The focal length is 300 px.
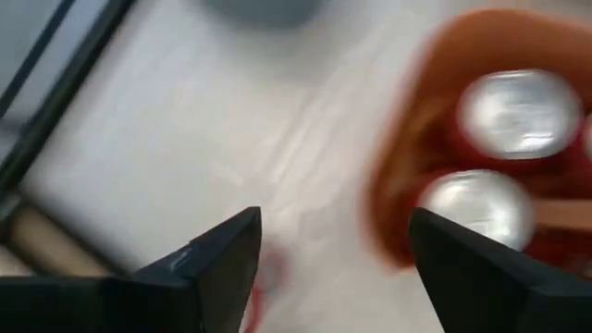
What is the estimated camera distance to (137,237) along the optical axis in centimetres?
34.2

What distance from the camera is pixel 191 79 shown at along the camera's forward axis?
356 mm

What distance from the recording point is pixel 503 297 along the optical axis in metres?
0.06

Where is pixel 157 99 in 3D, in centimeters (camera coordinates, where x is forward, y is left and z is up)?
(35.8, 17.0, 8.4)

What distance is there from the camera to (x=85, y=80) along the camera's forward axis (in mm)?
375

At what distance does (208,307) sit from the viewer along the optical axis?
65mm

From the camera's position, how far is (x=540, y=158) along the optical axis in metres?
0.18

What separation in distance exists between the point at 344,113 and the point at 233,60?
14.5 cm

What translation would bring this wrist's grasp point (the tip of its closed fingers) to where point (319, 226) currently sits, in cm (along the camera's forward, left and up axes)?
(20.6, -1.2, -4.0)

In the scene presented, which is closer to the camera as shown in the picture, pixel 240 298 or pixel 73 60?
pixel 240 298

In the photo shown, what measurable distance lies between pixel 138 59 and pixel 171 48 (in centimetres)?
4.5

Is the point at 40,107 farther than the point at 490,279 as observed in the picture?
Yes

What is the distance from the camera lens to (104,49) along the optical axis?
1.236 ft

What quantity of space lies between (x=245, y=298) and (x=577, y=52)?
240 millimetres

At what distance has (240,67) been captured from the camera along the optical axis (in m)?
0.35

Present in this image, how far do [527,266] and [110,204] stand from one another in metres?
0.40

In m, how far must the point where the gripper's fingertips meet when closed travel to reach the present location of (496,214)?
0.13

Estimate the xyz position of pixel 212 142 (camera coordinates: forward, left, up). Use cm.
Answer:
(34.3, 9.9, 3.1)

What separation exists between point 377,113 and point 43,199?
1.349ft

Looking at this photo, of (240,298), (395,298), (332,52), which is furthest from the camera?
(332,52)

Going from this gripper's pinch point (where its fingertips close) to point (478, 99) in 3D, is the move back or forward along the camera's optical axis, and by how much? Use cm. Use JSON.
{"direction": "forward", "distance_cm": 7.6}

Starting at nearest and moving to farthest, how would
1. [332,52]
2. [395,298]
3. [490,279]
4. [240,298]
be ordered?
1. [490,279]
2. [240,298]
3. [395,298]
4. [332,52]

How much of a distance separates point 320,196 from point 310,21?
0.20 meters

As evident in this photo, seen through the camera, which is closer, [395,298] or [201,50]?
[395,298]

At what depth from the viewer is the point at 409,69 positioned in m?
0.32

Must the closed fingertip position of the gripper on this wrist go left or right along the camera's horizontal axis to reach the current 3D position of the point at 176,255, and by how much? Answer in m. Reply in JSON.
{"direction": "left", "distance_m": 0.038}

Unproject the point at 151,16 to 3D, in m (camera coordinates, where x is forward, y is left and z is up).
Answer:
(0.374, 0.186, 0.193)
